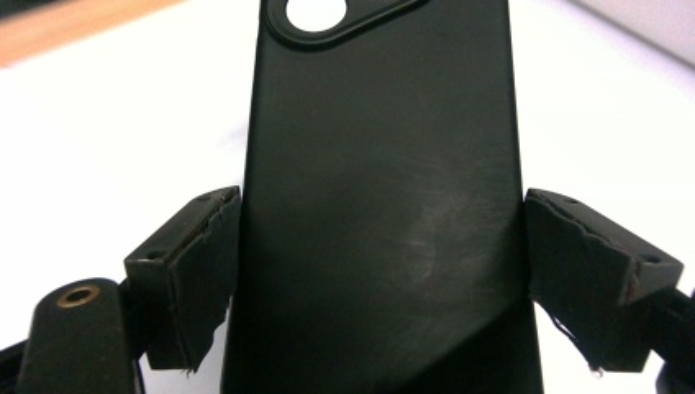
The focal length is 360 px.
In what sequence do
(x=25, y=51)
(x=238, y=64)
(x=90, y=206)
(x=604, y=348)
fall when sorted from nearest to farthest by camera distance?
(x=604, y=348) < (x=90, y=206) < (x=238, y=64) < (x=25, y=51)

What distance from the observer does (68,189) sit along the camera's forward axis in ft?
0.654

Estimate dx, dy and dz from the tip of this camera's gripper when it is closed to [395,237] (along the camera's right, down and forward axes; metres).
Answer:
(0.002, 0.002, -0.030)

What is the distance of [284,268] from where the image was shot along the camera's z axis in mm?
83

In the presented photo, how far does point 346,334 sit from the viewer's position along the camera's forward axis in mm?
81

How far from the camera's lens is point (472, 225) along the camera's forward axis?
0.083m

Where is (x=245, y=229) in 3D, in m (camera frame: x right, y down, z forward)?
(-0.025, 0.008, 0.086)

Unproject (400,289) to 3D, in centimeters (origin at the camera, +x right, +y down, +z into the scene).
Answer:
(1.2, 2.1, 8.2)

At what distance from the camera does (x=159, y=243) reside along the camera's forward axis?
6.8 centimetres

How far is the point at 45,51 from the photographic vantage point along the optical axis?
0.286 meters

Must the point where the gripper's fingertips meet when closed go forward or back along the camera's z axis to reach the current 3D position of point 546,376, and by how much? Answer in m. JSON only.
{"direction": "forward", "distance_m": 0.039}

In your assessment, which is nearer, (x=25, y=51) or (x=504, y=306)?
(x=504, y=306)

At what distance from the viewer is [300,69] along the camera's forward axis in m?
0.091

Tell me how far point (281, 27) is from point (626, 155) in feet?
0.731

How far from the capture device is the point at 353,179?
86 millimetres

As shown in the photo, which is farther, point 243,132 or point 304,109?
point 243,132

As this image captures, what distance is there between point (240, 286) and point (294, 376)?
0.024m

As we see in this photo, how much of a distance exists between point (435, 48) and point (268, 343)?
8.3 cm

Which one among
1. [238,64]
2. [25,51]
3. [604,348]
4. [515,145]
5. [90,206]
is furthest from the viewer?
[25,51]

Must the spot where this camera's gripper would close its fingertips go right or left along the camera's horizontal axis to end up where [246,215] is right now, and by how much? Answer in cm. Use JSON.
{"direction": "left", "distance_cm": 3.4}

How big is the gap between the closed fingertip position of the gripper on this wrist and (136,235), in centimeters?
14.0

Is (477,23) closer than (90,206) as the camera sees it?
Yes

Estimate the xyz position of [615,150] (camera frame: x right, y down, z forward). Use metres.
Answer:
(0.163, -0.029, 0.215)

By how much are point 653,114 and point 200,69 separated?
12.01 inches

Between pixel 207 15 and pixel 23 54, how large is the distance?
151 mm

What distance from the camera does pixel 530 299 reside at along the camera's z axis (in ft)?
0.265
